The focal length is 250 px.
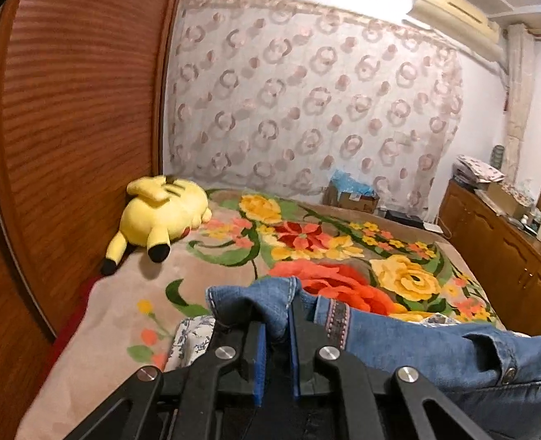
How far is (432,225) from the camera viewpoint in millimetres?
1891

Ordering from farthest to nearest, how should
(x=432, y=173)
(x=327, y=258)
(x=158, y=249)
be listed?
(x=432, y=173), (x=327, y=258), (x=158, y=249)

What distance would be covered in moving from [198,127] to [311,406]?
1927mm

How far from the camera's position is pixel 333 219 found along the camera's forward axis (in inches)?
46.51

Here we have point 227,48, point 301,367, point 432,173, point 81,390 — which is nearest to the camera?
point 301,367

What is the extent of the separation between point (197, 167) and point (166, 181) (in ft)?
3.439

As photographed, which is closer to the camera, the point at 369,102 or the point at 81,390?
the point at 81,390

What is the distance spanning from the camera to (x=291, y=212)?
1172 mm

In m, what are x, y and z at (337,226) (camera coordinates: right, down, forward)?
(0.300, 0.028, 1.127)

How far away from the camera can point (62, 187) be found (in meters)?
0.443

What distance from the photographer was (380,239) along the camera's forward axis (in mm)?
1100

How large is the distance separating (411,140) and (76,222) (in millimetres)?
2019

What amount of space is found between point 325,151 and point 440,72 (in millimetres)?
1167

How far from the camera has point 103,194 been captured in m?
0.620

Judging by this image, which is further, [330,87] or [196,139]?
[196,139]

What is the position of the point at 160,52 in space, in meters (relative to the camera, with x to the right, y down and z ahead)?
(-0.399, -0.620, 0.729)

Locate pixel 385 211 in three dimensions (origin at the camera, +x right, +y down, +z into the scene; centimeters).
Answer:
(90.9, -7.7, 188.8)

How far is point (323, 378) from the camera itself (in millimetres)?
65

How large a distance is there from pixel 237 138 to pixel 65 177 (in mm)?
1432

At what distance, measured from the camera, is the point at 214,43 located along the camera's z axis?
57.81 inches

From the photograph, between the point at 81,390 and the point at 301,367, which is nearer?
the point at 301,367

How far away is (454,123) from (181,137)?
2125 mm

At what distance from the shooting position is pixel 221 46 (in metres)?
1.479
